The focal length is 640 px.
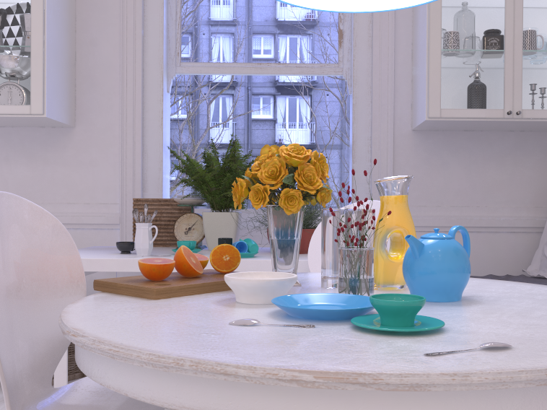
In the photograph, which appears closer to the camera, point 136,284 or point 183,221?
point 136,284

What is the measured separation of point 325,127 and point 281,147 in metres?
5.36

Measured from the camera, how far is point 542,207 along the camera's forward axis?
3.36m

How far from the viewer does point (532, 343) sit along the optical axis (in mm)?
875

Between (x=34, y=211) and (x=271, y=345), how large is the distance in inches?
27.0

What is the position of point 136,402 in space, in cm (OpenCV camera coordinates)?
(-27, 39, 127)

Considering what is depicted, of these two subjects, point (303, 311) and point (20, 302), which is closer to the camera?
point (303, 311)

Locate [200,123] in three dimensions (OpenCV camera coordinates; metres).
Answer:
(-0.77, -0.86, 6.81)

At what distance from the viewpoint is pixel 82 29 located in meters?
3.47

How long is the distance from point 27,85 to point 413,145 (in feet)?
6.40

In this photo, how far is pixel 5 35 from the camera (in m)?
3.09

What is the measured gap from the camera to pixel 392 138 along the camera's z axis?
3.38m

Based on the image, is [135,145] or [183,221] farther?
[135,145]

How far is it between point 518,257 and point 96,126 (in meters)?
2.36

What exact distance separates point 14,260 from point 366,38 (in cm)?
261

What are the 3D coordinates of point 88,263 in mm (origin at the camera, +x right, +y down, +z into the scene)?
(-695, 219, 2441)

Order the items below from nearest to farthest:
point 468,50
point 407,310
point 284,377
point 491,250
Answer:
point 284,377 < point 407,310 < point 468,50 < point 491,250

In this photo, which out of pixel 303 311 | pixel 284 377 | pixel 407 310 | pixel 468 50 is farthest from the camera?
pixel 468 50

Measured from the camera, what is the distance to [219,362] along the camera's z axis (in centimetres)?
78

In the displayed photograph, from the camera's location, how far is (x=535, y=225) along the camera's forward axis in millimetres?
3340

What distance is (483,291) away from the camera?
4.67ft

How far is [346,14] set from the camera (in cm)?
354

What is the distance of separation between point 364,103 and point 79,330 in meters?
2.69
